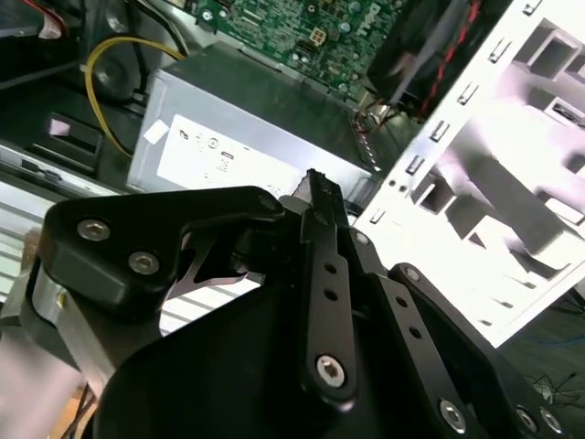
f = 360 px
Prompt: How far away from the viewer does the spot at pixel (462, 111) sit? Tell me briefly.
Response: The camera is 18.2 cm from the spot at pixel (462, 111).

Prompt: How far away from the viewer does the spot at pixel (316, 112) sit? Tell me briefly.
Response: The camera is 27.5 cm from the spot at pixel (316, 112).

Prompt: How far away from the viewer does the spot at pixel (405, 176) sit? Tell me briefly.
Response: The camera is 20.3 cm from the spot at pixel (405, 176).

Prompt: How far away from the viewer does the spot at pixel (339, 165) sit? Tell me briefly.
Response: The camera is 21.7 cm from the spot at pixel (339, 165).

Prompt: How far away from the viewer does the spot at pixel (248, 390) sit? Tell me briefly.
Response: The camera is 6.3 cm from the spot at pixel (248, 390).

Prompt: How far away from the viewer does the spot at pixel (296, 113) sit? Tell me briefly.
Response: The camera is 24.5 cm from the spot at pixel (296, 113).

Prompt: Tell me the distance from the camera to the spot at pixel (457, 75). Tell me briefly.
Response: Depth: 18.0 cm.

